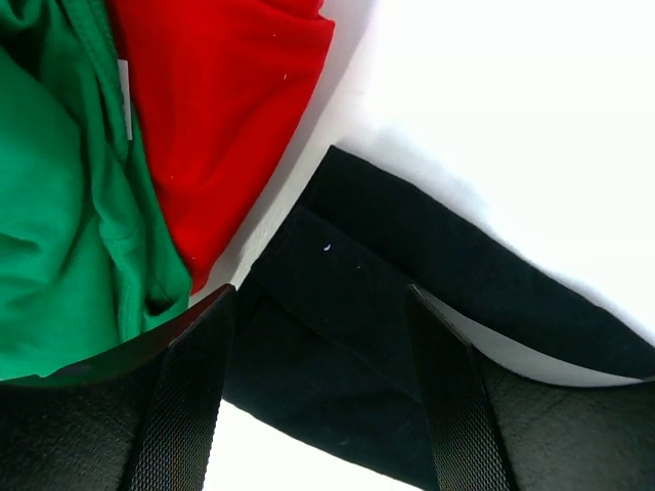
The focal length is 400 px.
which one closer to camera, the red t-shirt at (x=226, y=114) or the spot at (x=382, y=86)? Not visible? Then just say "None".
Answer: The red t-shirt at (x=226, y=114)
